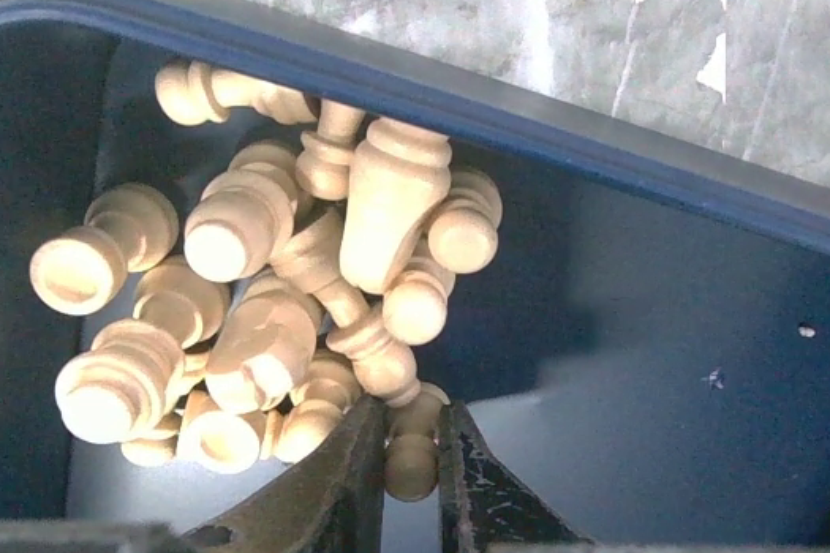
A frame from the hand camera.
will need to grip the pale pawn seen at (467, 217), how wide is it 1.1 cm
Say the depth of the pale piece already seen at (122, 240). 12.1 cm
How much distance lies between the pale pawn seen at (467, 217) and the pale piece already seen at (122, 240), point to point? 6.2 cm
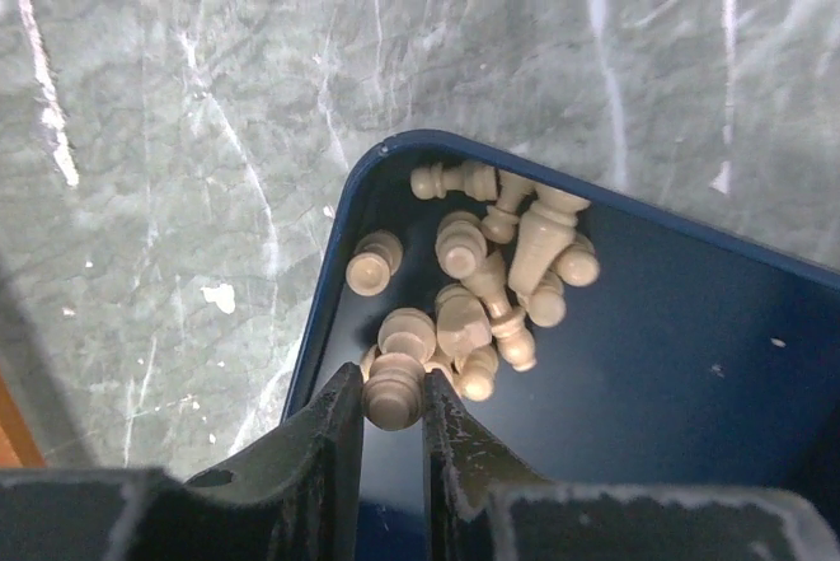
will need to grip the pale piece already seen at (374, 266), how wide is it 1.3 cm
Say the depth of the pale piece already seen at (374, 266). 16.4 cm
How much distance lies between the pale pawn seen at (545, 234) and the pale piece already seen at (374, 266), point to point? 5.1 cm
